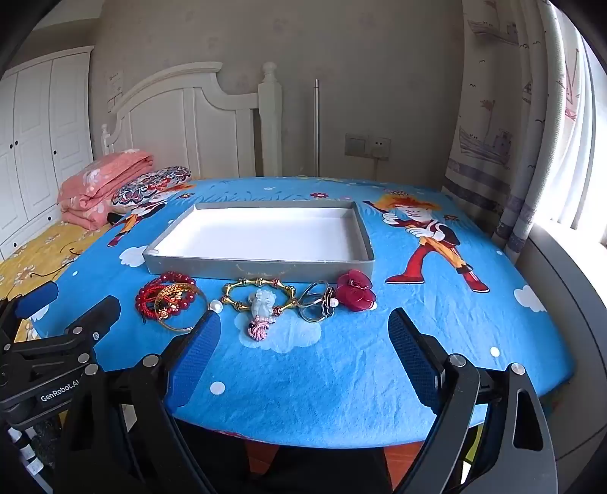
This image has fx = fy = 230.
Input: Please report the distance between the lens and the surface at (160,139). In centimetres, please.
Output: 104 centimetres
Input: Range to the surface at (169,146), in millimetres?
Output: 1046 millimetres
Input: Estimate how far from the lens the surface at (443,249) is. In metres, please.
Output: 0.32 metres
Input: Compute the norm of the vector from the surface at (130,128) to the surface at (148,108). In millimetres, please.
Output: 263 millimetres
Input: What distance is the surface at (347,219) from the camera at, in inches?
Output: 16 inches
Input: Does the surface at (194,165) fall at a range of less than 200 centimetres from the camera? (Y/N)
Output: Y
